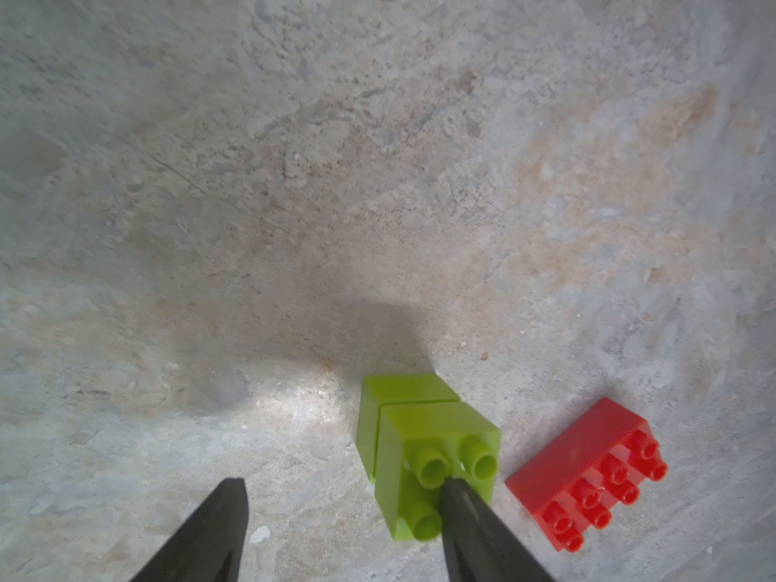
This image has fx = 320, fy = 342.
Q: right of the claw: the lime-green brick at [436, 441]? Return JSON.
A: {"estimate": true}
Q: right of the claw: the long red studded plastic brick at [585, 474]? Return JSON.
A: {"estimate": true}
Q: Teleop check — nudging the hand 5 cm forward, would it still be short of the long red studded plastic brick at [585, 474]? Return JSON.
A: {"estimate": false}
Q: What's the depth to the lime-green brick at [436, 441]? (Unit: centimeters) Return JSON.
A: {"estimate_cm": 9.0}
